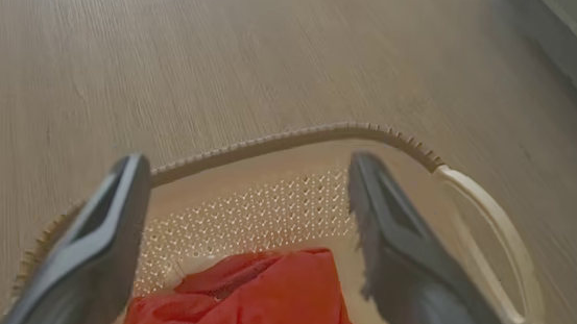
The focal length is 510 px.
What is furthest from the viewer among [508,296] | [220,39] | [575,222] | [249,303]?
[220,39]

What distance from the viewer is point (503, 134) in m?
0.55

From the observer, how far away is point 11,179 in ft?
1.69

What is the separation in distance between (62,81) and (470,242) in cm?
47.3

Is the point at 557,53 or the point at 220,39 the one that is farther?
the point at 220,39

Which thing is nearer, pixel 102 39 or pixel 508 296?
pixel 508 296

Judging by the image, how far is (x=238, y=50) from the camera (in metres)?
0.60

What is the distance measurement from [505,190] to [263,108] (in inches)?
10.16

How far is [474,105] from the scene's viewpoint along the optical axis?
0.57m

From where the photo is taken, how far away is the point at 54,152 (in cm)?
53.1

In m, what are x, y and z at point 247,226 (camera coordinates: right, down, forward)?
(-0.033, 0.050, 0.412)

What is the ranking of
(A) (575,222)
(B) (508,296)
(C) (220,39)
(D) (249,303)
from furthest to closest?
(C) (220,39) > (A) (575,222) > (D) (249,303) > (B) (508,296)

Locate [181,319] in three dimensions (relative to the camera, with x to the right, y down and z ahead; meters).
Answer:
(-0.084, 0.122, 0.409)

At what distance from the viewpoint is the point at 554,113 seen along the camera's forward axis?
564 millimetres

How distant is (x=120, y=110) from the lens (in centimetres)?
55.7

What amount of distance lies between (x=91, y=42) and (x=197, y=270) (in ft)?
1.12

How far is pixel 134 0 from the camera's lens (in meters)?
0.65

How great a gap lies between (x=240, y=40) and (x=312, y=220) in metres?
0.28

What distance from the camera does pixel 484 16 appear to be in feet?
2.10

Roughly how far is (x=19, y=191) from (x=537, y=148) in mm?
532

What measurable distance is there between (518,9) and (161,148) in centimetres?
40.2

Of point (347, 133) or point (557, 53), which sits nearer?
point (347, 133)

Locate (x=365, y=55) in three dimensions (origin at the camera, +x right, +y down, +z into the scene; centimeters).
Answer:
(9.0, -12.6, 60.1)
